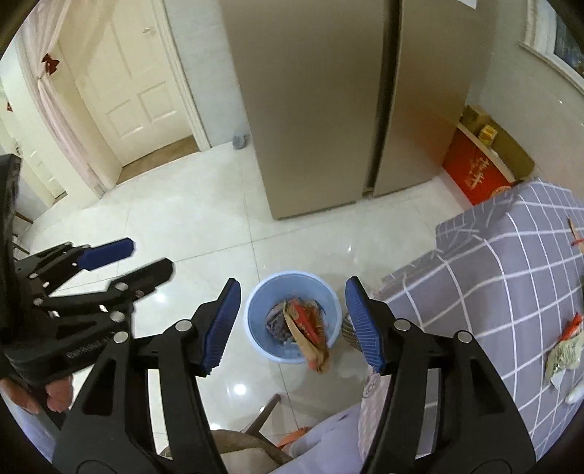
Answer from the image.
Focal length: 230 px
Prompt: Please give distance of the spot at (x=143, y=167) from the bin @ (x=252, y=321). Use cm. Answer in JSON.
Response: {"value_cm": 146.1}

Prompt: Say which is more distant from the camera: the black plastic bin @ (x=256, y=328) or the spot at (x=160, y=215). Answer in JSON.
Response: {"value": null}

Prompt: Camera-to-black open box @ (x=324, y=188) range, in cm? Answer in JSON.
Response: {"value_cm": null}

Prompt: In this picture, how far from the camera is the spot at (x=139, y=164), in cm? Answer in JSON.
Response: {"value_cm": 139.4}

